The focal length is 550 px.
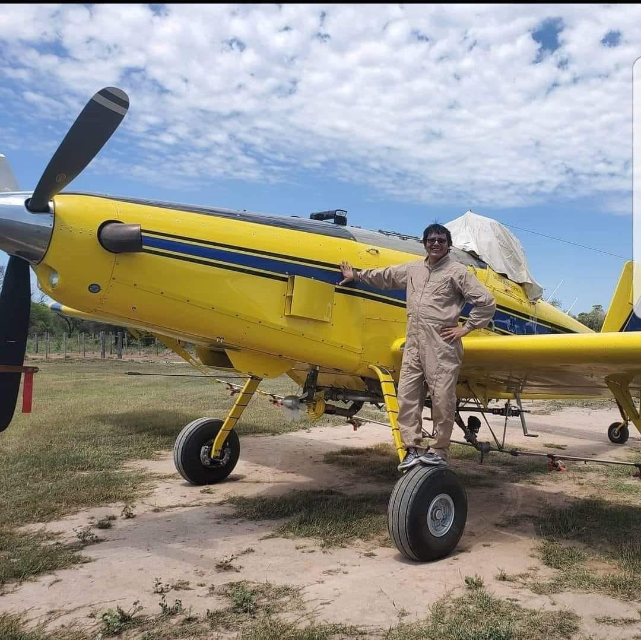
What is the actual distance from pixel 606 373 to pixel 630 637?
9.28 feet

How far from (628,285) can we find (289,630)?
659 centimetres

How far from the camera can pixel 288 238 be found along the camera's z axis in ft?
15.7

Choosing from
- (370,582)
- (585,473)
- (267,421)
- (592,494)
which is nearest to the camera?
(370,582)

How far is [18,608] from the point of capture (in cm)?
320

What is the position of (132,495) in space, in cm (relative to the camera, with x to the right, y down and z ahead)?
(-200, 187, 582)

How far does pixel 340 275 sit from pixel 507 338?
5.10ft

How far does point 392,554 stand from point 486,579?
0.76m

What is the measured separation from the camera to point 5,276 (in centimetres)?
454

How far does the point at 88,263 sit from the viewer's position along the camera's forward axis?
3.91m

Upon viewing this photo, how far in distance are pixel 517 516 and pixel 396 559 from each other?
1.94 metres

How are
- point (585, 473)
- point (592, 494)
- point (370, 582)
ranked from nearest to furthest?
point (370, 582)
point (592, 494)
point (585, 473)

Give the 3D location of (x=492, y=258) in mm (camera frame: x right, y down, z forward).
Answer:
(1989, -709, 6316)

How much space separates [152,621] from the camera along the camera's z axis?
305 cm

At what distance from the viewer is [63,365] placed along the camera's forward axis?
27547 mm

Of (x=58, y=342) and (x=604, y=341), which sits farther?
(x=58, y=342)

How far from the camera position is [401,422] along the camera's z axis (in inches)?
177

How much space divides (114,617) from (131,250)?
237 centimetres

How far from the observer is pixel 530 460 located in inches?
340

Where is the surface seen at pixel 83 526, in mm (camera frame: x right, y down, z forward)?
(-2074, 1804, 4789)

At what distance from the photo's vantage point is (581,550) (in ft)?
14.4

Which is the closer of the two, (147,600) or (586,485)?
(147,600)
